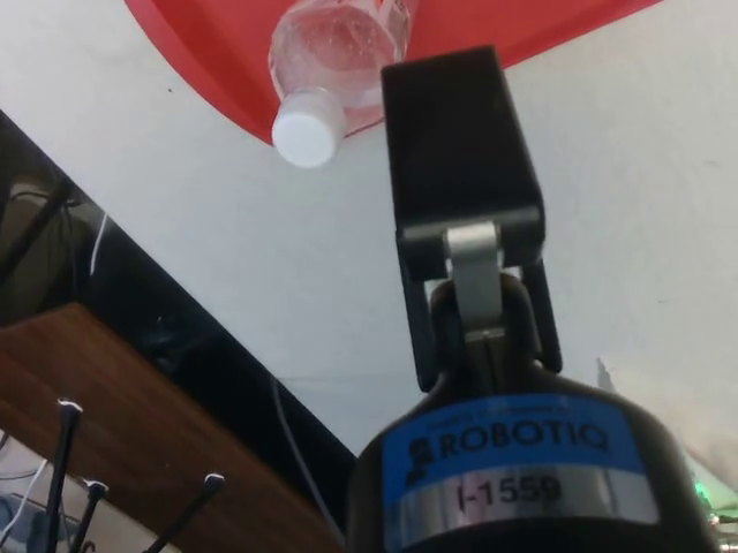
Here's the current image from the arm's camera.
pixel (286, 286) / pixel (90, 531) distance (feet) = 3
